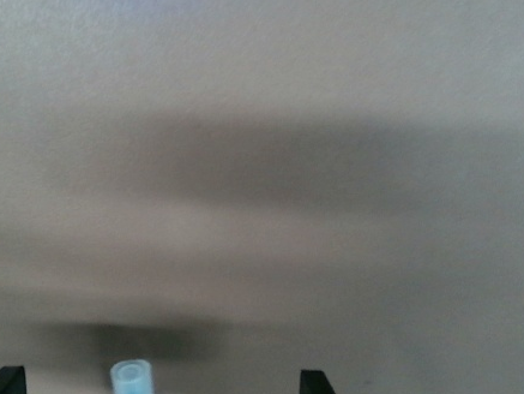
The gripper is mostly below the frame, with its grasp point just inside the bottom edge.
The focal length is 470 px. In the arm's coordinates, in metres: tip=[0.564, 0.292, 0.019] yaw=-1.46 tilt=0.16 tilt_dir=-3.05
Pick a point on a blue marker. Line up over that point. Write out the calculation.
Blue marker: at (132, 376)
Going straight down, the gripper lands at: (170, 344)
Error right in the image ≈ -0.016 m
Error up in the image ≈ -0.013 m
Image right, in the arm's axes = (cos(yaw), sin(yaw)) = (cos(-1.46), sin(-1.46)) = (0.111, -0.994)
Image up, in the arm's axes = (-sin(yaw), cos(yaw)) = (0.994, 0.111)
Move = error right * image right + error up * image up = -0.016 * (0.111, -0.994) + (-0.013) * (0.994, 0.111) = (-0.015, 0.014) m
New position = tip + move = (0.564, 0.292) + (-0.015, 0.014) = (0.549, 0.306) m
Distance to move = sqrt((-0.015)^2 + 0.014^2) = 0.021 m
Lined up already (within 0.02 m)? 0.021 >= 0.02, so no
